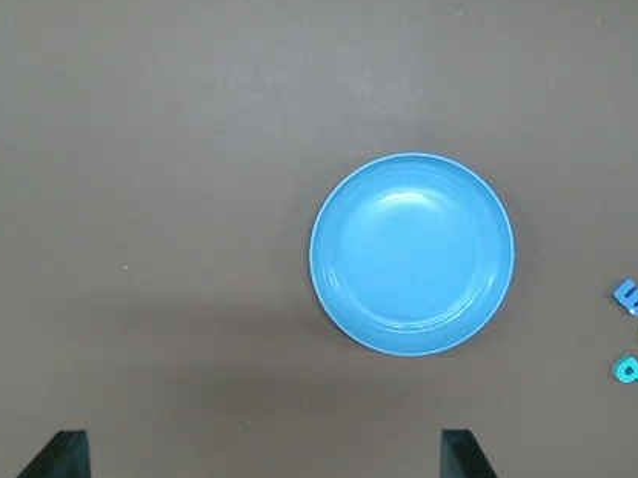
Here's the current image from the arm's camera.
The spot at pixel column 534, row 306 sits 0.61m from the camera.
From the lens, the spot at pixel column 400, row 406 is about 0.62m away.
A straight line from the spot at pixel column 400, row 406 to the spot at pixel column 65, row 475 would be 0.52m long.
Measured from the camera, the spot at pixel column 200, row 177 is 0.59m away.
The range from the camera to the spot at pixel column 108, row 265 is 0.60m.
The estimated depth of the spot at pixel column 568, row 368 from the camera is 0.62m.
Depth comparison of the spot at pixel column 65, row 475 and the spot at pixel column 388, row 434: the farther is the spot at pixel column 388, row 434.
